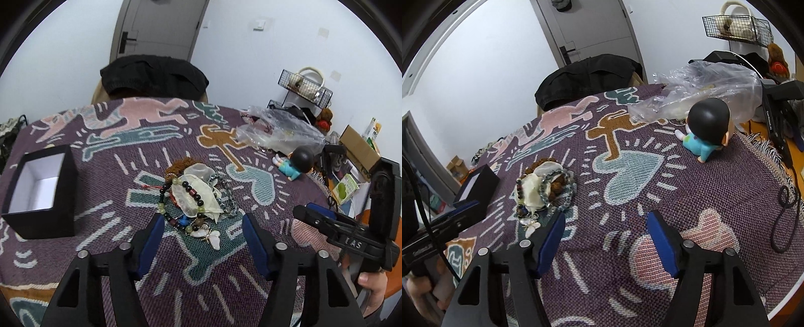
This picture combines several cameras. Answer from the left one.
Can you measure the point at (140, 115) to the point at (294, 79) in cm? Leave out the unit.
72.6

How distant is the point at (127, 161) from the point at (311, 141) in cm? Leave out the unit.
45.2

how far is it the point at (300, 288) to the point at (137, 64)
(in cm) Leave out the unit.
80.2

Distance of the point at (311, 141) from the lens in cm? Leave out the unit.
34.8

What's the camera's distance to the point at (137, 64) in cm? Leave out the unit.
46.9

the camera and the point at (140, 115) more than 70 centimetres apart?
no

